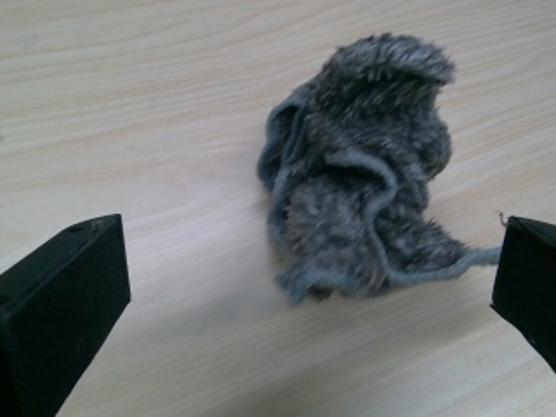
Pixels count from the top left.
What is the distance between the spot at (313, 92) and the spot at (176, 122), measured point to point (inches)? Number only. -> 4.0
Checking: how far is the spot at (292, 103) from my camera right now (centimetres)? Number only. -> 15.8
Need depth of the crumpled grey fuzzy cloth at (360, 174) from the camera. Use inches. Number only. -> 5.4
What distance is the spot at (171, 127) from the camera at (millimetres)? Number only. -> 212
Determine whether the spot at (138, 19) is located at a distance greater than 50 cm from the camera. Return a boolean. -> false
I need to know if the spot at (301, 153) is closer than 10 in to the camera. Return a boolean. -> true
